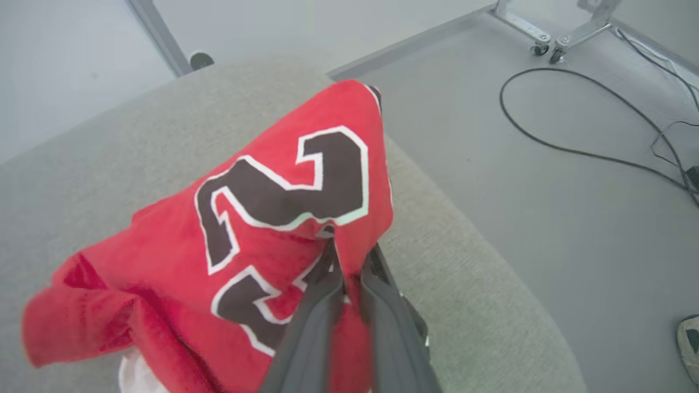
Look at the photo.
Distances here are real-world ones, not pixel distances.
Euclidean distance point column 197, row 101 to point column 75, row 234: 17.8 centimeters
foreground pick, point column 249, row 93 vs point column 90, row 61: point column 249, row 93
point column 523, row 123 depth from viewpoint: 61.7 centimeters
